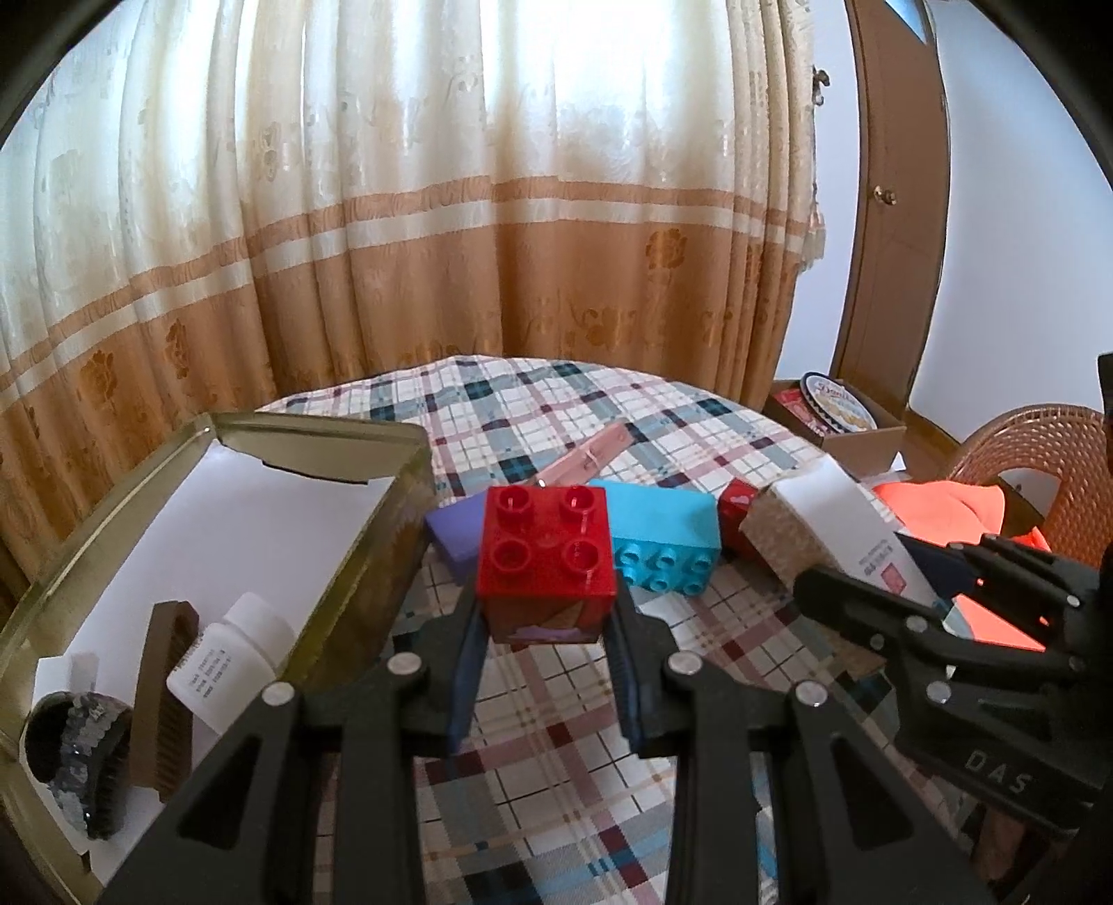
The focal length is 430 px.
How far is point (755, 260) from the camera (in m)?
0.620
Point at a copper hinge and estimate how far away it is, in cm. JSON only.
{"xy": [592, 457], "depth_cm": 21.1}
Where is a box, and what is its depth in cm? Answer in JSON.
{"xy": [846, 530], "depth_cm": 11.9}
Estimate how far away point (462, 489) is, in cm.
25.0
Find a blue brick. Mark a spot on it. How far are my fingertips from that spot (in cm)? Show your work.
Where the fingertips would meet: pixel (543, 586), depth ≈ 13.1 cm
Blue brick: pixel (665, 540), depth ≈ 17.3 cm
Forward = object depth - fingertip depth = 17.3 - 13.1 = 4.2 cm
Right of the fingertips ≈ 5.1 cm
Down from the fingertips ≈ -0.7 cm
Total distance = sqrt(forward^2 + right^2 + down^2) = sqrt(4.2^2 + 5.1^2 + (-0.7)^2) = 6.6 cm
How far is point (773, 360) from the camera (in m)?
0.750
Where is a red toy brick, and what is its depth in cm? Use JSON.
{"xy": [545, 551], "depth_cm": 9.6}
